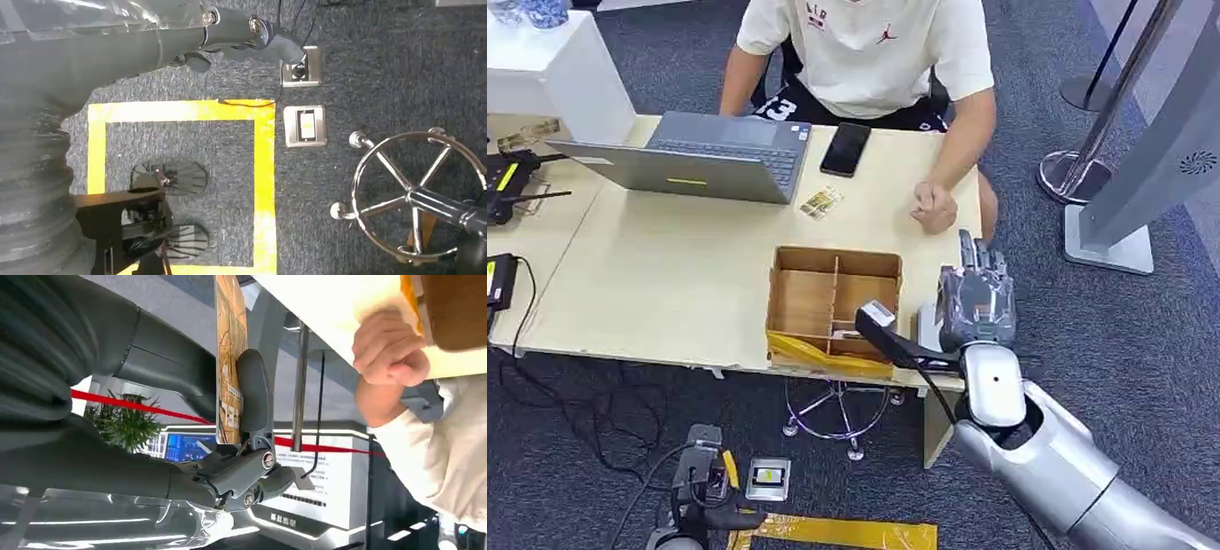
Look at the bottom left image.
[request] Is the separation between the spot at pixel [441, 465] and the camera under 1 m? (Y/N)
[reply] Y
